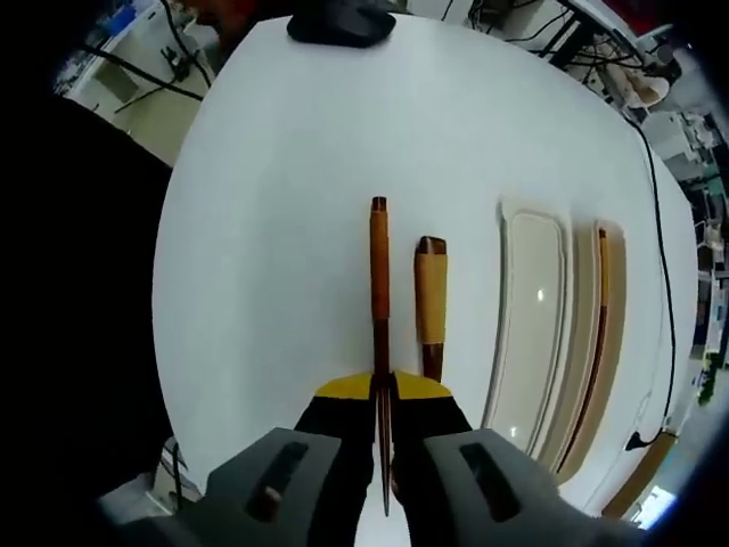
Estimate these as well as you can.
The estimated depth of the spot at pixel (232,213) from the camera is 5 in.
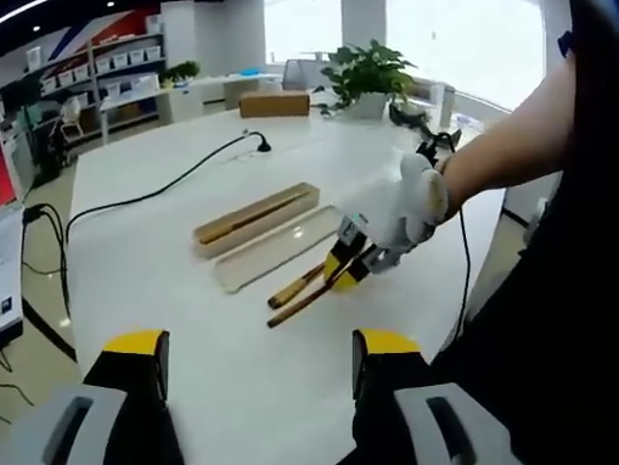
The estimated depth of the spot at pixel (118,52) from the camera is 97 in.
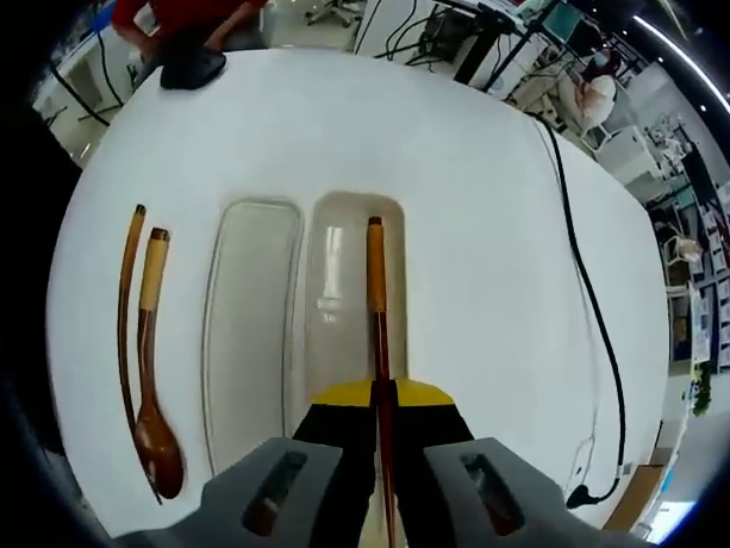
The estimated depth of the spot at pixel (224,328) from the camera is 5 in.
